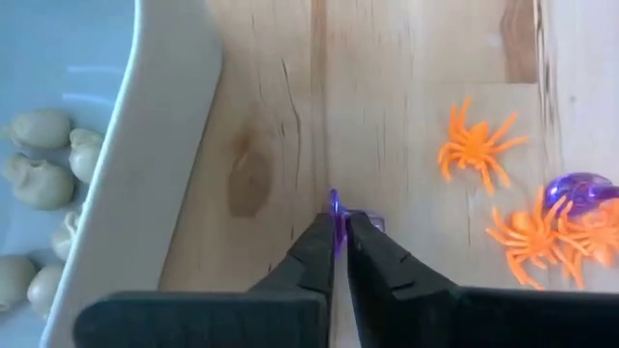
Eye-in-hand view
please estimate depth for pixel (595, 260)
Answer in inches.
~4.4 inches
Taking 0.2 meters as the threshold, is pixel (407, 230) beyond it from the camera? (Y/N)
N
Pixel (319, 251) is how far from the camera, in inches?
~3.0 inches
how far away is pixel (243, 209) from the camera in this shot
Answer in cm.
~11.3 centimeters
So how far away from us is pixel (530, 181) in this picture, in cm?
~11.2 centimeters
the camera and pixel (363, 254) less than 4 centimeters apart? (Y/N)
N
